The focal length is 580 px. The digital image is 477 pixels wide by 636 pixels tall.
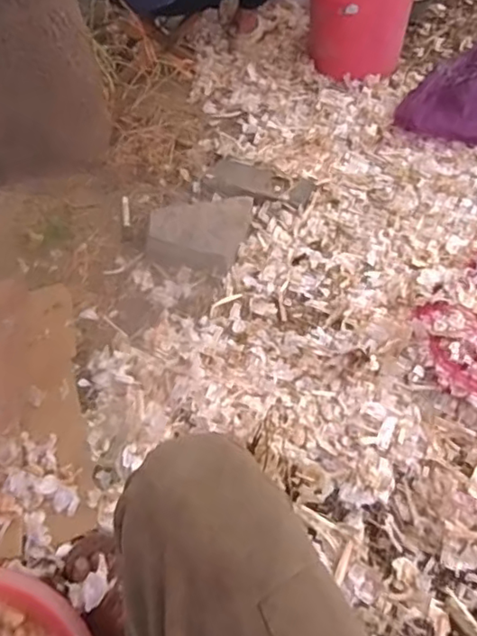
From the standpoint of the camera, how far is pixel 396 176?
4.862 ft

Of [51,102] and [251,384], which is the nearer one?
[251,384]

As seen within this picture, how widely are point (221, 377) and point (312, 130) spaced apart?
84.3cm

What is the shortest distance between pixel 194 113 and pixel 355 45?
524mm

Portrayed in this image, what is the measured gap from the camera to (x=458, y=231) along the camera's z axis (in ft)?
4.360

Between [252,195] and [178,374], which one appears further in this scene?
[252,195]

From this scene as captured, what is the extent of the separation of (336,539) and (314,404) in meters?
0.238

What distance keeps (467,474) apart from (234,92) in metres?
1.286

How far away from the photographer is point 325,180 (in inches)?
55.81

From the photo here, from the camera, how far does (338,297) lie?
122.5cm

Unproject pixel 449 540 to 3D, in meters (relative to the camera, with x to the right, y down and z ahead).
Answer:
(0.312, 0.327, 0.908)

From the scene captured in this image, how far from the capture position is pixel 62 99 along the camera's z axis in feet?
4.600

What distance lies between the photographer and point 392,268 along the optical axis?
4.155 ft

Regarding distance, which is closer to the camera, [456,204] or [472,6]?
[456,204]

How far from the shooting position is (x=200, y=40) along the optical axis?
1946mm

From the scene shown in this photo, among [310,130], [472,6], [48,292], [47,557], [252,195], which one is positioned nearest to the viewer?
[47,557]

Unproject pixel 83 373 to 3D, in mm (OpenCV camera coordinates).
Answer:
(-295, 102, 1103)

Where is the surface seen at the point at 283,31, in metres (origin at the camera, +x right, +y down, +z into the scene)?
(0.157, -0.998, 1.956)

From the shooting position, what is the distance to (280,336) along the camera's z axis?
1154 mm

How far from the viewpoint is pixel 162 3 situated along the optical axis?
1525 mm

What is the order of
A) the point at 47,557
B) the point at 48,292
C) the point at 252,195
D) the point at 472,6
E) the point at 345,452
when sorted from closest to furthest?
the point at 47,557
the point at 345,452
the point at 48,292
the point at 252,195
the point at 472,6

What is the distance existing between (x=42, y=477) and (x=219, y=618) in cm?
65.8

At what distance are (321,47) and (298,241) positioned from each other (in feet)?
2.717
